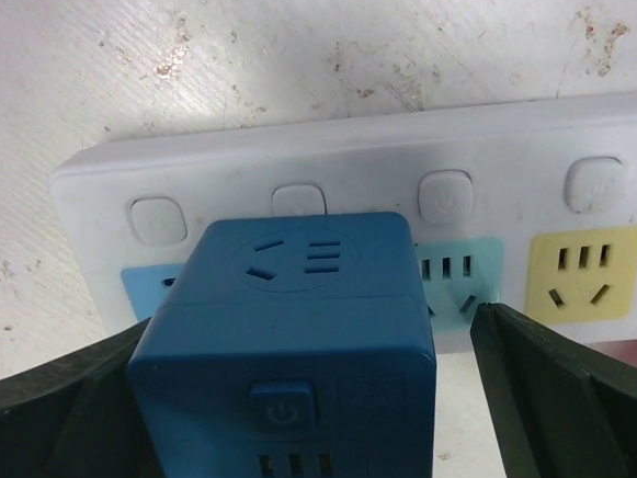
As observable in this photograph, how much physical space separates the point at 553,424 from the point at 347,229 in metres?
0.068

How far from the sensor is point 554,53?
0.142 meters

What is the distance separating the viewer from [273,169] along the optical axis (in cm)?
13.4

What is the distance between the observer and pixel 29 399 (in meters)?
0.070

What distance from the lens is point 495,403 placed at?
124 millimetres

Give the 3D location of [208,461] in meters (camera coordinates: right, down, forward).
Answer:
(-0.023, 0.048, 0.103)

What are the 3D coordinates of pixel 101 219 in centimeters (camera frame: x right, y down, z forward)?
(-6.3, -0.6, 14.5)

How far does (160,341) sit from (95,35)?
4.18 inches

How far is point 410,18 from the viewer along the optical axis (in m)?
0.142

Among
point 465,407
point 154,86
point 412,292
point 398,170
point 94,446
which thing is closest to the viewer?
point 94,446

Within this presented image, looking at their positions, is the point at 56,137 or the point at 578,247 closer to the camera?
the point at 578,247

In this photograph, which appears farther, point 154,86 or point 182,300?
point 154,86

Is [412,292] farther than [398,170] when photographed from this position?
No

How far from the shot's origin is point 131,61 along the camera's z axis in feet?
0.505

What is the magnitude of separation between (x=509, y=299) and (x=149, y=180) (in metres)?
0.115

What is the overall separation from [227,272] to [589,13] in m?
0.129

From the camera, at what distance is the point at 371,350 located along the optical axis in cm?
8.9

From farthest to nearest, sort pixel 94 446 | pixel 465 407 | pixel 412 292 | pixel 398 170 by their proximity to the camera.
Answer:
pixel 465 407, pixel 398 170, pixel 412 292, pixel 94 446

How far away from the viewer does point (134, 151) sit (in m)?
0.145

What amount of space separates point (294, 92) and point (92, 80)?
65 mm

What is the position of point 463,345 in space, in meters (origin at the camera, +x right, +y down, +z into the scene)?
(0.049, 0.036, 0.157)

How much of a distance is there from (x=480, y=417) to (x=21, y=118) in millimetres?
217

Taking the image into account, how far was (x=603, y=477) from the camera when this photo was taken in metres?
0.070
